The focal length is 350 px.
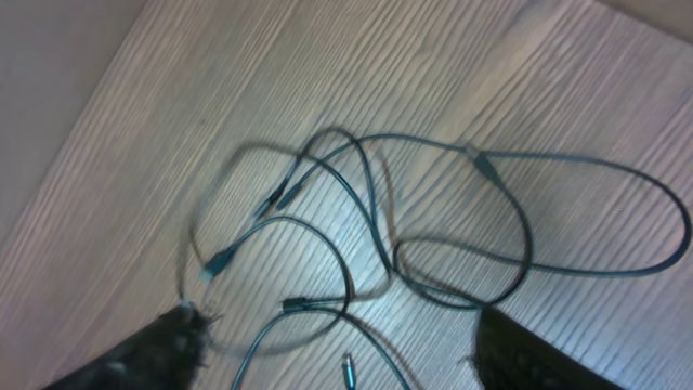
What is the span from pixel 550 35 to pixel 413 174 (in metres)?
0.18

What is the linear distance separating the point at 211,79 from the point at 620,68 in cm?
40.8

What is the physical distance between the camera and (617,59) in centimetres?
31.8

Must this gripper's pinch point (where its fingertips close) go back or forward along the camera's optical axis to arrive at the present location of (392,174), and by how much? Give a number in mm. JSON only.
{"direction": "forward", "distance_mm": 256}

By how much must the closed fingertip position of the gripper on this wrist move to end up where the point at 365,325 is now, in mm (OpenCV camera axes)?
(22, 97, 255)

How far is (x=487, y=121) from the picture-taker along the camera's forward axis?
0.34 metres

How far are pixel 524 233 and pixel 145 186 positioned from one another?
40.6cm

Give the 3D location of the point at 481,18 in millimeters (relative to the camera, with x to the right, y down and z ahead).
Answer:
(135, -171, 342)

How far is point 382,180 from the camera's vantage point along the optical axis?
0.35 meters

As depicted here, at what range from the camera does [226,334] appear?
1.233 ft

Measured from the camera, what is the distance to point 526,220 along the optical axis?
327 millimetres

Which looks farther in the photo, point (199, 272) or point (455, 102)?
point (199, 272)

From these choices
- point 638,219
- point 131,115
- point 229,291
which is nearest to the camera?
point 638,219

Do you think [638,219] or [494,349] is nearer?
[494,349]

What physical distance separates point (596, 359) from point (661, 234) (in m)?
0.12

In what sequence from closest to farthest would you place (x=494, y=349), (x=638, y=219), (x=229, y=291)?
(x=494, y=349) < (x=638, y=219) < (x=229, y=291)

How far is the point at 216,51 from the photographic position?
0.39 metres

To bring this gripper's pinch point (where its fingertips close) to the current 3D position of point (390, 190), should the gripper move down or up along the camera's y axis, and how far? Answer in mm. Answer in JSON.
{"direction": "up", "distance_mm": 38}

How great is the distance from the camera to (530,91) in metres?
0.33

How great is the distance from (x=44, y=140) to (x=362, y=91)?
37.6 centimetres

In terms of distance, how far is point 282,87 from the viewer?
0.38 metres

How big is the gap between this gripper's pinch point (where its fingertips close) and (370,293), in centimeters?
26.5

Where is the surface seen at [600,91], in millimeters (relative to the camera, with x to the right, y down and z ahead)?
(236, -94, 320)

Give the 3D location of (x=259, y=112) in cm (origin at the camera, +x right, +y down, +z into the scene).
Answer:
(-9.1, -8.8, 38.0)

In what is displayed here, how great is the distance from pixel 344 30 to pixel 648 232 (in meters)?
0.34

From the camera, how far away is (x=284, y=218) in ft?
1.21

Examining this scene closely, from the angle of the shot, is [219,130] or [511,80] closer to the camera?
[511,80]
